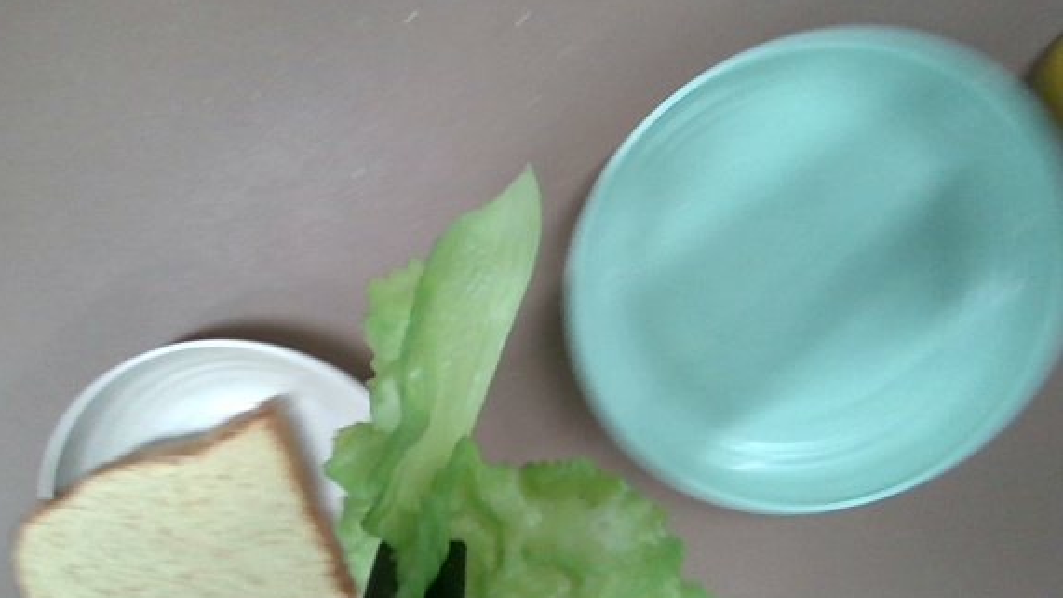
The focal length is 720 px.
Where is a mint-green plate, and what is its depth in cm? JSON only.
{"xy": [823, 265], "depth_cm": 31.0}
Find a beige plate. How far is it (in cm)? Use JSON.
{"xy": [188, 403], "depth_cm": 33.5}
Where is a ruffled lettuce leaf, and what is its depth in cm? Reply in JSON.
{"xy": [468, 470], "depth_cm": 15.8}
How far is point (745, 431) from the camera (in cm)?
33.0
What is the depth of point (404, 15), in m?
0.303
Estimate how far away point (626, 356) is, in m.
0.322
